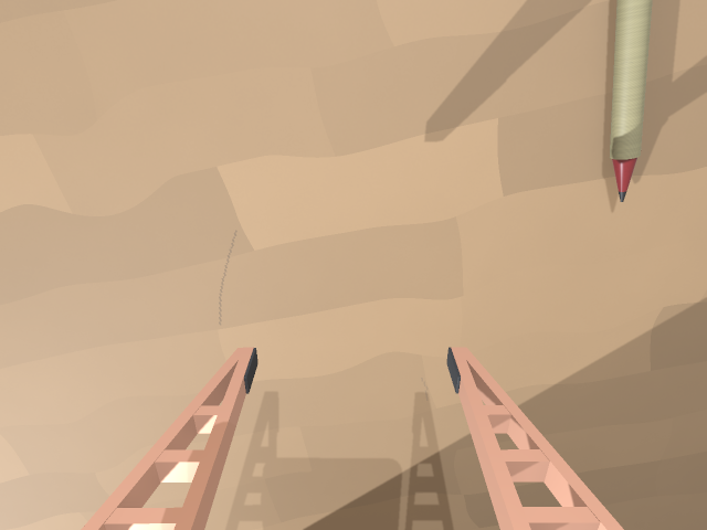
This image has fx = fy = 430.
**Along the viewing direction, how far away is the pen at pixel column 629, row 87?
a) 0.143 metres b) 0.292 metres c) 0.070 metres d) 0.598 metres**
a

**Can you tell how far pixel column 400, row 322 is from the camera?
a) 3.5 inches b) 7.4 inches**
b

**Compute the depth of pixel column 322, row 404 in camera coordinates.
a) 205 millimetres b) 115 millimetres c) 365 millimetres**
a

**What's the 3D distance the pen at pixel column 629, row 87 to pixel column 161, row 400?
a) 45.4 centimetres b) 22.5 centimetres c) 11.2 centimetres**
b

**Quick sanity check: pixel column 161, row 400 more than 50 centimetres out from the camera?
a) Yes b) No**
b

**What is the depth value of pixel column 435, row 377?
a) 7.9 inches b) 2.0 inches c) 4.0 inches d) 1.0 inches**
a

